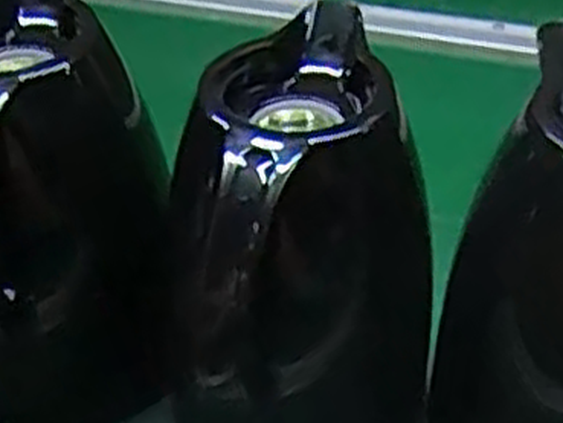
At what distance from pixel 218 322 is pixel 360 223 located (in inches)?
3.11

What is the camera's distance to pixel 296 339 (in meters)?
0.463

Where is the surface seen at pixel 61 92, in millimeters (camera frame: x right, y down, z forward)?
(-93, -50, 424)

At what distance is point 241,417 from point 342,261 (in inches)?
4.06

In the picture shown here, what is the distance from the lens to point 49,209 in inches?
18.63

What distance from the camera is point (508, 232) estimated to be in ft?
1.380

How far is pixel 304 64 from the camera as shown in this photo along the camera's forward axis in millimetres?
430

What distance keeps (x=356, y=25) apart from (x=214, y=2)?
372 mm

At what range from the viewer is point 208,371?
465mm

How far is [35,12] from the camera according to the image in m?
0.465

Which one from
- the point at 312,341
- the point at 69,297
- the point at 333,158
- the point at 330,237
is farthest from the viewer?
the point at 69,297

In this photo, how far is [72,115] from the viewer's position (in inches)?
17.17

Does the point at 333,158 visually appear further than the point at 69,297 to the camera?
No

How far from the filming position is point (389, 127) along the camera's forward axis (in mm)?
386

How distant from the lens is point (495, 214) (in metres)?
0.422

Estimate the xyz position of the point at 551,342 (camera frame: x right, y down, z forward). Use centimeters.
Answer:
(12.0, 5.8, 43.4)

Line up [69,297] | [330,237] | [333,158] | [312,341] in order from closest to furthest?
[333,158] < [330,237] < [312,341] < [69,297]

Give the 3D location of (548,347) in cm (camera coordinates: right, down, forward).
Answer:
(11.9, 6.0, 43.5)

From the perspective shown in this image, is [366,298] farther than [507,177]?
Yes

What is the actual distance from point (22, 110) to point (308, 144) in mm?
129

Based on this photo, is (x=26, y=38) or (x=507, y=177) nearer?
(x=507, y=177)

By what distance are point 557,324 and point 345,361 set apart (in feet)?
0.340
